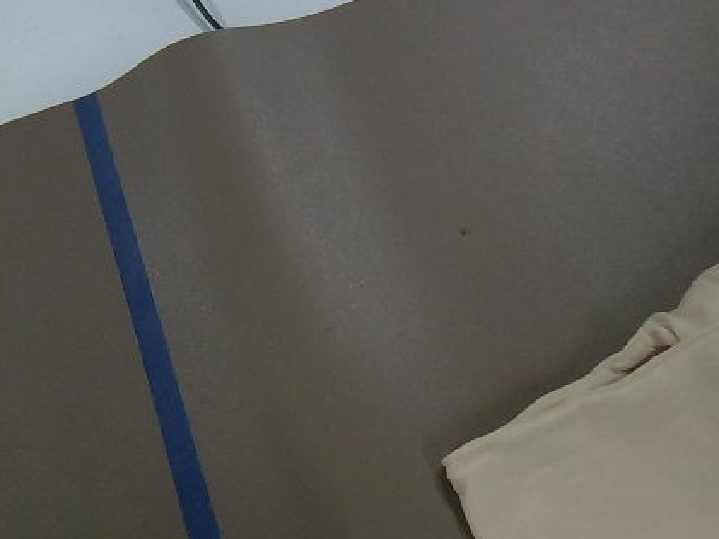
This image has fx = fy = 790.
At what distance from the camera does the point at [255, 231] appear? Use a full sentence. Judging by eye, the point at [255, 231] is 30.3 centimetres from the camera.
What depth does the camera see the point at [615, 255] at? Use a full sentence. The camera is separated from the point at [615, 255] by 28.4 centimetres.
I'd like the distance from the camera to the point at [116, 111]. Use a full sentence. Measured from the camera, the point at [116, 111] is 32.9 centimetres away.
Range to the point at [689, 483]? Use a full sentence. Looking through the camera, the point at [689, 483] is about 25.1 centimetres away.
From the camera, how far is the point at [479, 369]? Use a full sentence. The z-distance from the camera to the point at [479, 369] is 27.3 centimetres.
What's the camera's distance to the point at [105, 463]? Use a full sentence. Relative to the camera, the point at [105, 463] sits at a depth of 27.6 centimetres.
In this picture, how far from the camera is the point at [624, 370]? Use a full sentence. The estimated depth of the point at [624, 370] from the camera is 26.7 centimetres.
